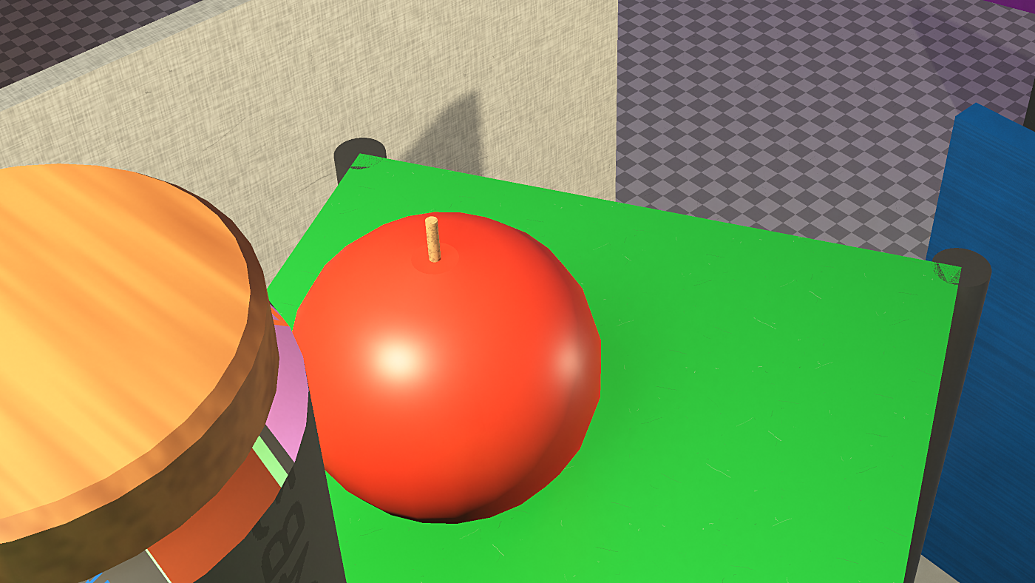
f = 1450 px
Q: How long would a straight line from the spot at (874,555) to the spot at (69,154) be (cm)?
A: 61.9 cm
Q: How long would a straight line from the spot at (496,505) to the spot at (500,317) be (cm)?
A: 4.2 cm
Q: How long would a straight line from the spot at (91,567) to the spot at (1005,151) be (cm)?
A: 75.0 cm
